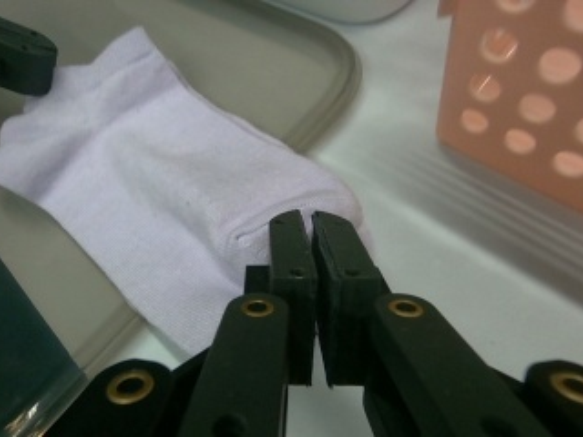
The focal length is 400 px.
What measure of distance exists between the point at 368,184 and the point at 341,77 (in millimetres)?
52

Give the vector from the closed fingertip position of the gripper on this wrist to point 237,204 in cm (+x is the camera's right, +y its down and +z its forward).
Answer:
(-1.9, -1.1, 0.5)

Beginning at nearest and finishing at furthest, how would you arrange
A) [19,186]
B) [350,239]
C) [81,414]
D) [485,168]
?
[81,414] → [350,239] → [485,168] → [19,186]

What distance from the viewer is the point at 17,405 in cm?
13.4

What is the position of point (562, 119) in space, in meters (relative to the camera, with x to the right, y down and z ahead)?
(0.072, -0.027, 0.109)

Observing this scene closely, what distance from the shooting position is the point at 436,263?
135 mm

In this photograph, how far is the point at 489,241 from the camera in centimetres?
13.5

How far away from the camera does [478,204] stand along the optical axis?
0.464 feet

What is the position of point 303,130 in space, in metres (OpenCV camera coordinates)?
(0.005, -0.037, 0.168)

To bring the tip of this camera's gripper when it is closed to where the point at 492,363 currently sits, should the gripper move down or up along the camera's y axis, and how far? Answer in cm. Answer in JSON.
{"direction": "down", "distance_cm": 3.6}

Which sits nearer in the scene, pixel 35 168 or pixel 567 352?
pixel 567 352

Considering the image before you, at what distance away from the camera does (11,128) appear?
0.584 feet

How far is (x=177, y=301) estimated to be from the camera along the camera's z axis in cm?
12.7

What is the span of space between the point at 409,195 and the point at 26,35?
0.601 ft

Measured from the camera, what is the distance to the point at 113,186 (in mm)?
164

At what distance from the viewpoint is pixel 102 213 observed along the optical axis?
0.161 metres

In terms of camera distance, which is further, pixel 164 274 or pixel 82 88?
pixel 82 88

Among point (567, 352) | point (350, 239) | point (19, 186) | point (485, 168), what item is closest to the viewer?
point (350, 239)

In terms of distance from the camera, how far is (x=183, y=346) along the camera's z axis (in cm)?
11.6

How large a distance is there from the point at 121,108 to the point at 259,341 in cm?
15.3

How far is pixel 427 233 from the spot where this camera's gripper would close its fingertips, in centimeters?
5.2

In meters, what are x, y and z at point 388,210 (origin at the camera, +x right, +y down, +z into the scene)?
(0.035, -0.003, 0.146)

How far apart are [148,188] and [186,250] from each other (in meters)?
0.033

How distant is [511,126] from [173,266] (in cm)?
11.6

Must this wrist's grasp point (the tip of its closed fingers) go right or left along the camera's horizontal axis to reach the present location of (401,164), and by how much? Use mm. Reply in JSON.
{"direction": "right", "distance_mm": 39}

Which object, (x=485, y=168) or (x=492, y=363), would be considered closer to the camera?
(x=492, y=363)

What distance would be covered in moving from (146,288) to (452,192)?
0.373 feet
